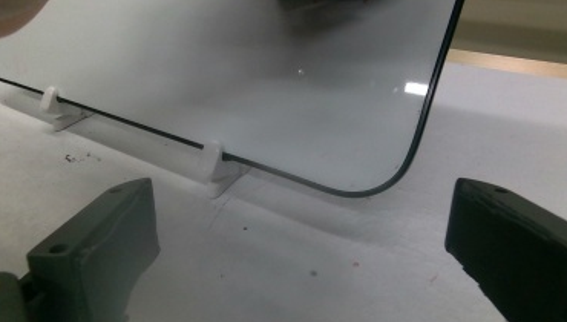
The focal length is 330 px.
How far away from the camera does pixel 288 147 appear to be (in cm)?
18.1

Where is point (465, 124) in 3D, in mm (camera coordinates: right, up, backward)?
(141, 28, -264)

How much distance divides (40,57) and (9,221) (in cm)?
15.1

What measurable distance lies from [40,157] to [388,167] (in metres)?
0.249

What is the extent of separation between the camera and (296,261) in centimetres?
16.9

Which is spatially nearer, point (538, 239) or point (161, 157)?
point (538, 239)

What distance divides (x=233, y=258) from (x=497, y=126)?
224mm

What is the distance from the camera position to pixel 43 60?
0.888 feet

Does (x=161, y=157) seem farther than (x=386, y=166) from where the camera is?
Yes

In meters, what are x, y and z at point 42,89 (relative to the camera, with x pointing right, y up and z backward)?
(-0.201, 0.059, -0.269)

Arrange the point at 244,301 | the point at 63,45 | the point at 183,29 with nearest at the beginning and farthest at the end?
1. the point at 244,301
2. the point at 183,29
3. the point at 63,45

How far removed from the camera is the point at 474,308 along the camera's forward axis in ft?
0.485

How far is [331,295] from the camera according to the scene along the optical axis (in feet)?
0.507

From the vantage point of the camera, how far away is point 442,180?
0.215 meters

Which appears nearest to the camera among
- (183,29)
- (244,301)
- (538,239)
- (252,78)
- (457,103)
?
(538,239)

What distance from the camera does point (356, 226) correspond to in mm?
186

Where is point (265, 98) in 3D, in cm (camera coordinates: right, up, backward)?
(-1.0, 3.5, -18.8)

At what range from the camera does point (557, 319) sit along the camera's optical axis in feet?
0.215

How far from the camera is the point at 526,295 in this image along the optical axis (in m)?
0.072

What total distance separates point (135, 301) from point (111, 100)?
0.485 feet

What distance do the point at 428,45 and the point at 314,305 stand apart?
132 mm

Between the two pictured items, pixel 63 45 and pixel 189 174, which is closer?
pixel 189 174

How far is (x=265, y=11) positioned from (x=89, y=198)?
0.160m
